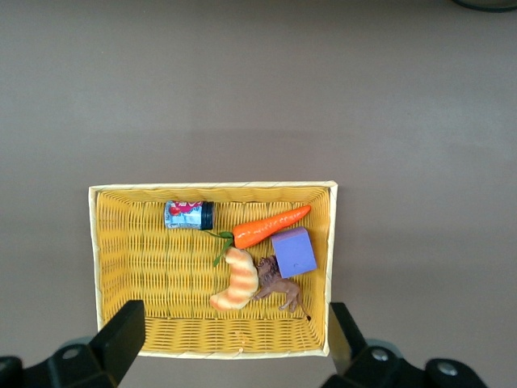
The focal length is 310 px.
**Question:** If this photo were printed on thin paper and viewed from the back against a light, which side would the yellow basket @ (x=148, y=262) be on, right or left?
**Answer:** right

**Question:** If the length of the yellow basket @ (x=148, y=262) is found by multiplying the length of the purple block @ (x=292, y=244) by some factor, would a factor bigger than 1 be wrong?
**Answer:** no

**Question:** In normalised coordinates running from -1 at the left edge to +1 at the right edge, is the yellow basket @ (x=148, y=262)'s horizontal coordinate positive or negative?
**Answer:** negative

